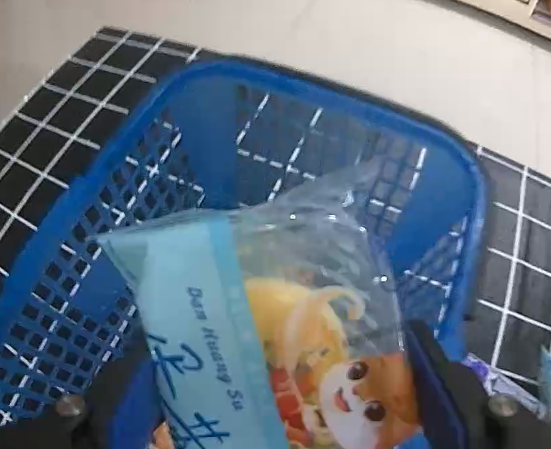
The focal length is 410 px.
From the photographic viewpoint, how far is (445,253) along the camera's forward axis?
181 mm

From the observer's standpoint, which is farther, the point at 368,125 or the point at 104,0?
the point at 104,0

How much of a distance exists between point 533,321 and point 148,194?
287mm

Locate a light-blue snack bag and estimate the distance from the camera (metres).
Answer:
(258,338), 0.092 metres

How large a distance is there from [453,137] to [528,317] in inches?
6.95

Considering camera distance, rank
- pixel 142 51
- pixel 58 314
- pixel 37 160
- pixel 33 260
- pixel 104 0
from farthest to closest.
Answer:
pixel 104 0, pixel 142 51, pixel 37 160, pixel 58 314, pixel 33 260

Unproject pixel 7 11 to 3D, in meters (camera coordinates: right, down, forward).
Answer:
(-1.155, -0.896, 1.289)

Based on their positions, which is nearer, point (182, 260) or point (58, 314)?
point (182, 260)

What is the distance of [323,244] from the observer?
96mm

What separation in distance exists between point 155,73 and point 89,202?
0.861 feet

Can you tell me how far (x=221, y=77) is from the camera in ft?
0.686

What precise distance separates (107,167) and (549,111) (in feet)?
4.012

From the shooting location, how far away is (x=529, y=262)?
28.6 cm

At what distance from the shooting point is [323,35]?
1093 mm

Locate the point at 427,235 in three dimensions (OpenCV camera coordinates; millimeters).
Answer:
(82, 6, 211)

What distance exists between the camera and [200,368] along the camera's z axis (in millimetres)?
90

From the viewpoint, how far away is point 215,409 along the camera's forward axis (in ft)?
0.290

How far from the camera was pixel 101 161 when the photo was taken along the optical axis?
0.176m
